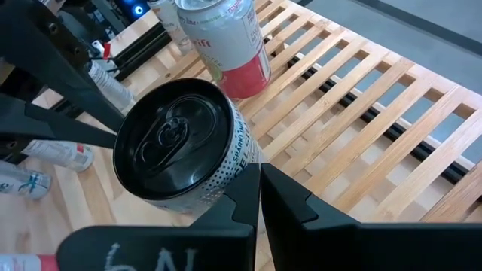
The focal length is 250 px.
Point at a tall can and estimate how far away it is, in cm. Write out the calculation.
Location: (25, 183)
Edges: (20, 196), (26, 169)
Span in pixels = sqrt((26 - 20)**2 + (196 - 169)**2) = 28 px
Actual span ~ 5.6 cm
Distance = focal length * actual span / span in pixels = 250 * 5.6 / 28 = 50.0 cm
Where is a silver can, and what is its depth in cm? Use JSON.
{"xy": [71, 154], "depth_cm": 49.1}
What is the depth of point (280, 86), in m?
0.28
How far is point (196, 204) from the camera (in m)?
0.10
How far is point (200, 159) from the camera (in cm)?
9.8
